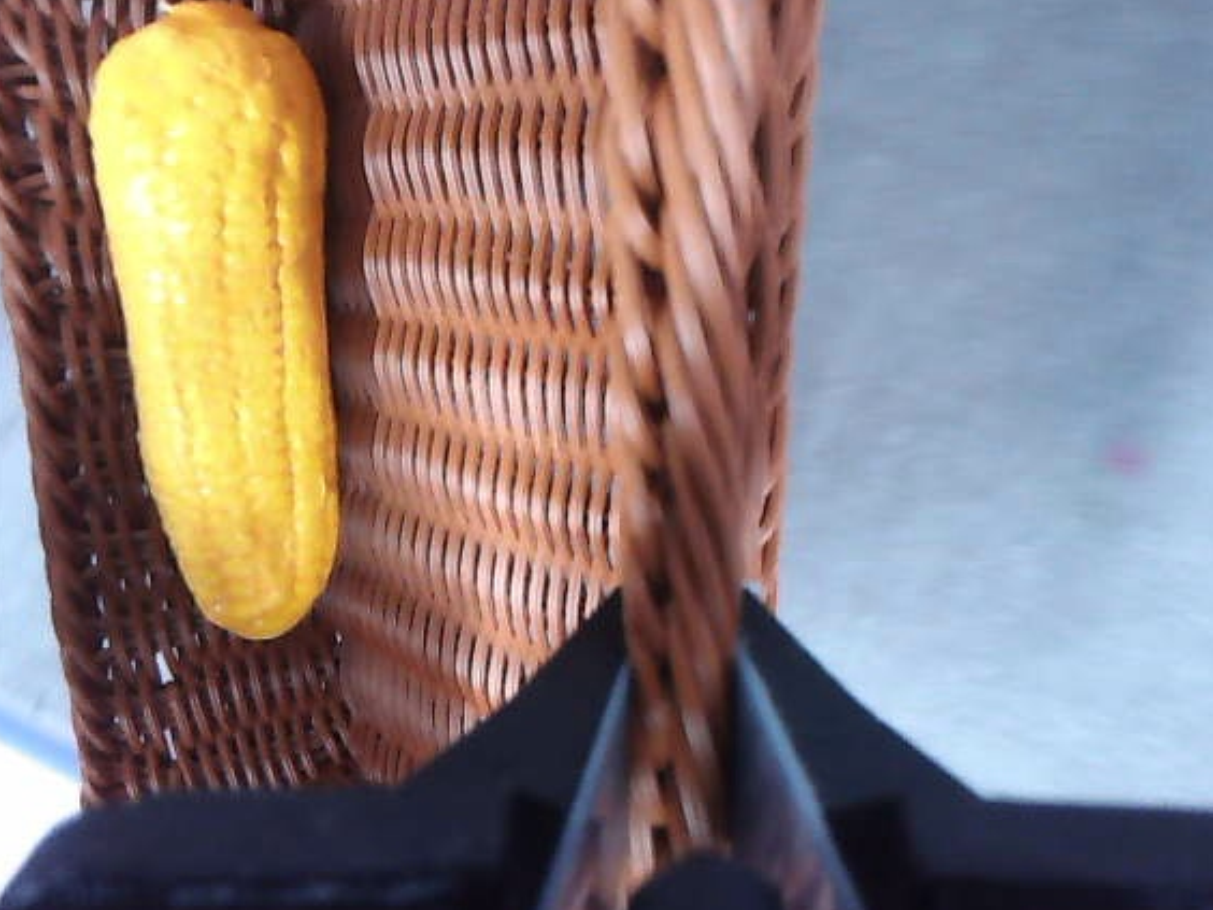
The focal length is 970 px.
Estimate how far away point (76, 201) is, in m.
0.225
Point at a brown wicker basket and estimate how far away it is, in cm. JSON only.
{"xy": [482, 336], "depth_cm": 19.4}
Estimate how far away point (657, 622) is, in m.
0.110
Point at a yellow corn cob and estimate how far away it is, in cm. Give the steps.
Position in the image: (222, 306)
Edge pixels: (196, 2), (254, 640)
Apparent size = √((254 - 196)² + (640 - 2)²) = 641 px
Real size ≈ 14.2 cm
Distance from the camera = focal length × real size / apparent size = 970 × 14.2 / 641 = 21.5 cm
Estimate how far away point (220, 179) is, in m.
0.202
